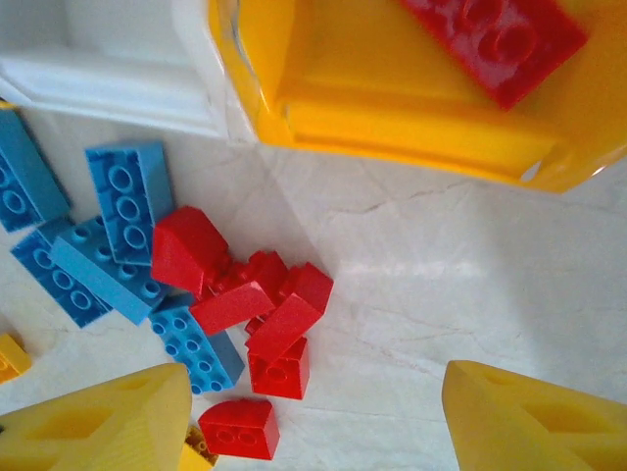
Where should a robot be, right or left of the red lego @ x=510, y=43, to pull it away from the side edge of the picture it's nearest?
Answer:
left
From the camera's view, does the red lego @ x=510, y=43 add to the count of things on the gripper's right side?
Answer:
yes
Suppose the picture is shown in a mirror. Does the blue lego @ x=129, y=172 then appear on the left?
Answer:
no
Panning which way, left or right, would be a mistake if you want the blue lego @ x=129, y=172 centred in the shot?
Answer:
right
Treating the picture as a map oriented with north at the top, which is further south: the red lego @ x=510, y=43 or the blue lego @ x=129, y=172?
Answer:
the blue lego
